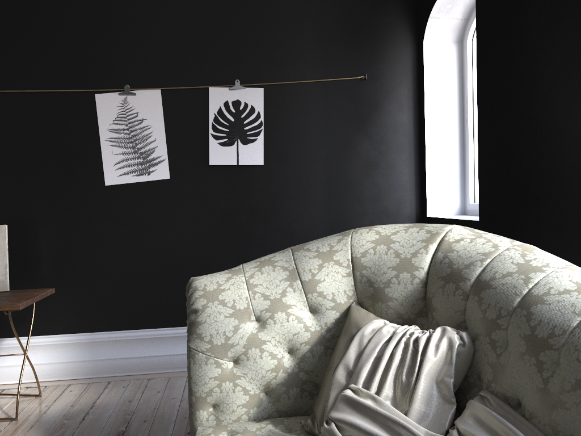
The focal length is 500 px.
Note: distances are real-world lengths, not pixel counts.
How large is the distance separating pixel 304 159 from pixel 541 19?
1869mm

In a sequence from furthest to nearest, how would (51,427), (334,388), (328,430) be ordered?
(51,427), (334,388), (328,430)

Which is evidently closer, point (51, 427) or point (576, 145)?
point (576, 145)

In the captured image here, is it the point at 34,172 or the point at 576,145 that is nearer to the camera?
the point at 576,145

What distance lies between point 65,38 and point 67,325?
6.78 ft

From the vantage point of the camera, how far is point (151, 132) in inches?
145

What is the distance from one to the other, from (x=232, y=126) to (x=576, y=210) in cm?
238

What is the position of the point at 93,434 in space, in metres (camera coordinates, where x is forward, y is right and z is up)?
(2.77, -1.09, -1.14)

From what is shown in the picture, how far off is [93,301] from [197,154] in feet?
4.33

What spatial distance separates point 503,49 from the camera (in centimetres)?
267

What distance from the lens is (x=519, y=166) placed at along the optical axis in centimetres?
257

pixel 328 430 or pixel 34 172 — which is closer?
pixel 328 430

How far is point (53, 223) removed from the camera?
3.64 metres

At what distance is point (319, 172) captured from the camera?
3.83 meters

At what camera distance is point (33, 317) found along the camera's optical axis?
3.28 meters

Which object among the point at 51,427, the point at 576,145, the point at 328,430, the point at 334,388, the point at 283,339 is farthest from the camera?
the point at 51,427

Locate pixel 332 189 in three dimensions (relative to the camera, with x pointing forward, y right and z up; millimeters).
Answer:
(3846, 319, 296)

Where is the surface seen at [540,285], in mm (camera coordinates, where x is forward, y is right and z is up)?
(1443, 717, -166)

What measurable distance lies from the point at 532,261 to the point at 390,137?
244 centimetres

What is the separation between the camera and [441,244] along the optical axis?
6.03 feet

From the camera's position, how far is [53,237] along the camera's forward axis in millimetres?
3645

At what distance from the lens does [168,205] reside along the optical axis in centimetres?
372

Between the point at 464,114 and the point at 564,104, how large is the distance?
1.64 m
